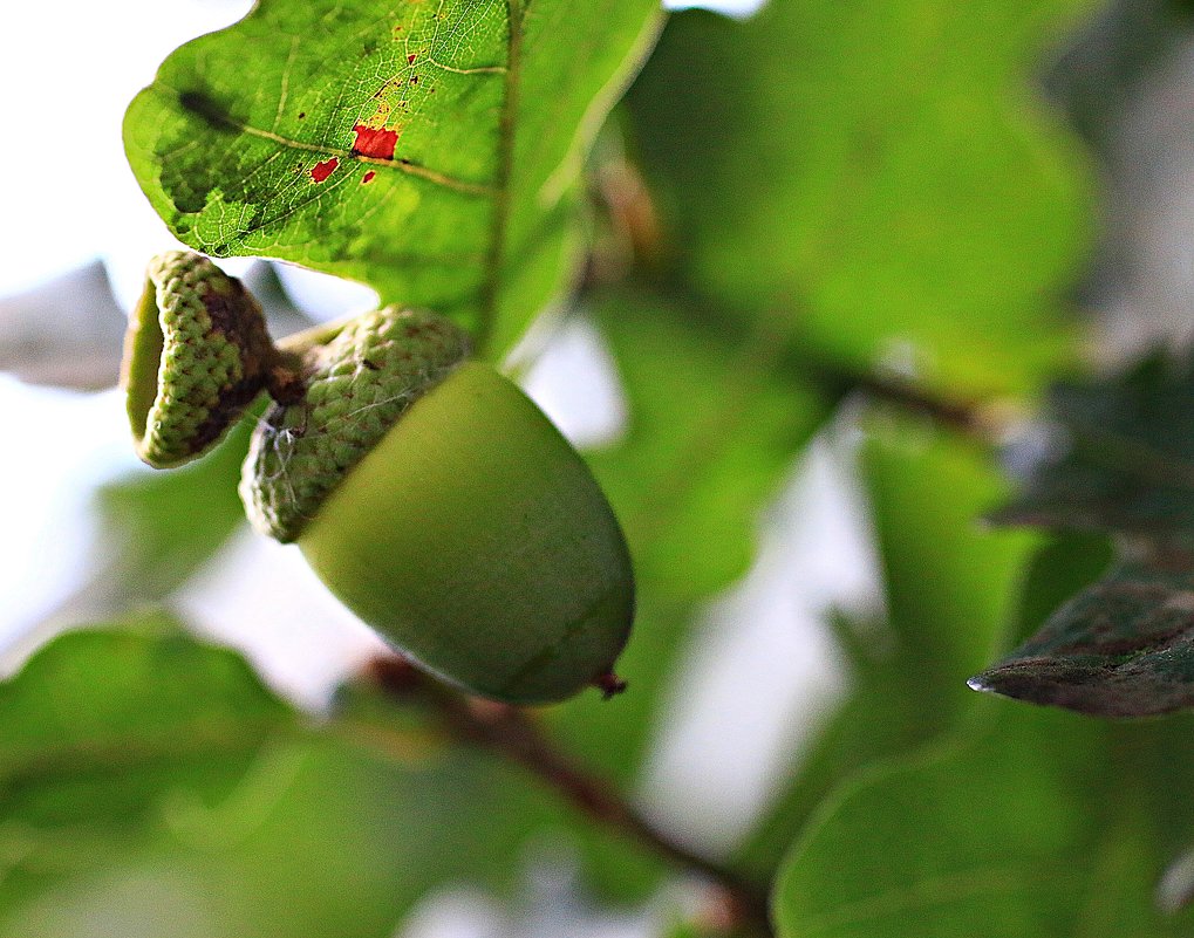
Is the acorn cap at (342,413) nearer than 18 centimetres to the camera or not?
yes
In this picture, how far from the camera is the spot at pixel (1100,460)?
roughly 14.6 centimetres
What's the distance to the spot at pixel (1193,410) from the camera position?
roughly 14.8 centimetres
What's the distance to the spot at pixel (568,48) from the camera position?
roughly 11.2 centimetres
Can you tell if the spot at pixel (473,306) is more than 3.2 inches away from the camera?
yes
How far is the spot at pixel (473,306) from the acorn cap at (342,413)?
roughly 1.6 centimetres
